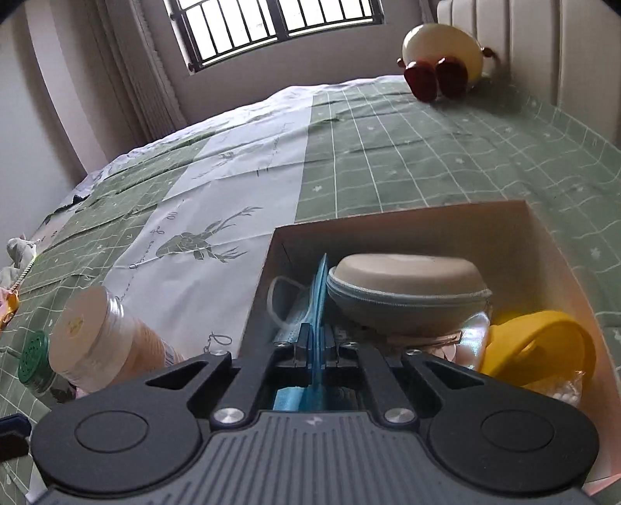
What's the distance between the grey zip case located at (405, 291) and the spot at (205, 189)? A rough figure will do. Use a full sentence. Measured in 3D, the distance from the grey zip case located at (405, 291) to the spot at (205, 189) is 435 millimeters.
How far back from the lens is the spot at (205, 189)? A rough figure will do. Use a full sentence. In camera coordinates, the spot at (205, 189) has a depth of 472 millimeters.
The spot at (190, 326) from the pale-lidded bottle located at (97, 334), distance? A rough figure will do. Use a full sentence. As the crow flies, the spot at (190, 326) to the pale-lidded bottle located at (97, 334) is 120 millimeters.
I need to know if the pale-lidded bottle located at (97, 334) is closer than 90 millimeters to the camera. No.
Report the depth value at the cardboard box located at (407, 223). A rough figure will do. Use a full sentence. Relative to the camera, the cardboard box located at (407, 223) sits at a depth of 191 millimeters.
In terms of depth, which comes first from the camera: the spot at (236, 316) or the grey zip case located at (405, 291)? Use a full sentence. In this photo, of the spot at (236, 316) and the grey zip case located at (405, 291), the one closer to the camera is the grey zip case located at (405, 291).
